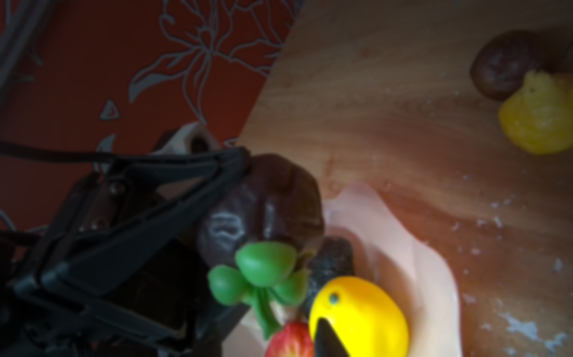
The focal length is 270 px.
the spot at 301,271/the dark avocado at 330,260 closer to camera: spot at 301,271
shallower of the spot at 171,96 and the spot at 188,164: spot at 188,164
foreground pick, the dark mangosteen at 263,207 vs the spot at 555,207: dark mangosteen at 263,207
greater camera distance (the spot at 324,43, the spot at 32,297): spot at 324,43
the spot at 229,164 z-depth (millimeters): 118
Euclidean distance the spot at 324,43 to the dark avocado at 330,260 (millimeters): 424
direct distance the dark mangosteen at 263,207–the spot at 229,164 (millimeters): 24
